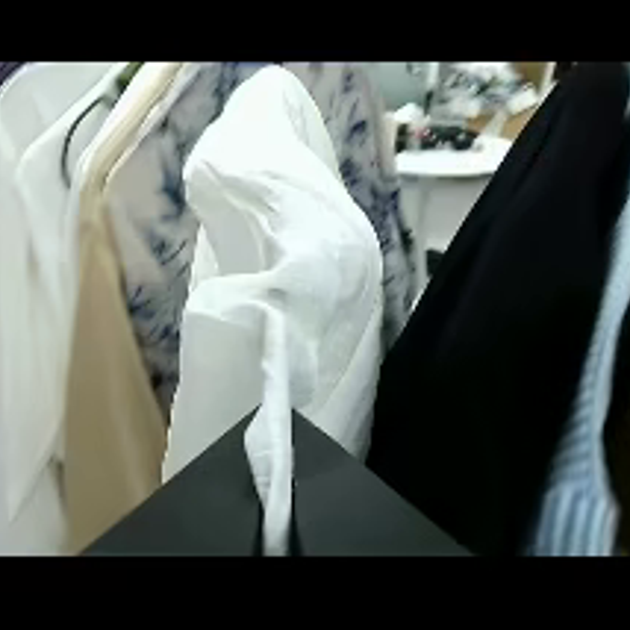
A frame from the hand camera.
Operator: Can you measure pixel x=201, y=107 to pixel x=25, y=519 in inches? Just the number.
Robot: 18.6
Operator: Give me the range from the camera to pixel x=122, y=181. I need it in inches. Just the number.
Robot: 23.7
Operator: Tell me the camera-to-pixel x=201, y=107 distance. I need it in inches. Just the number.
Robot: 27.1
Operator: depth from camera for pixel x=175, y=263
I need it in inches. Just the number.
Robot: 25.3
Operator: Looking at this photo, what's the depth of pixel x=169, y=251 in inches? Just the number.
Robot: 25.1
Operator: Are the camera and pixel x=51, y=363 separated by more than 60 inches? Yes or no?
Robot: No.
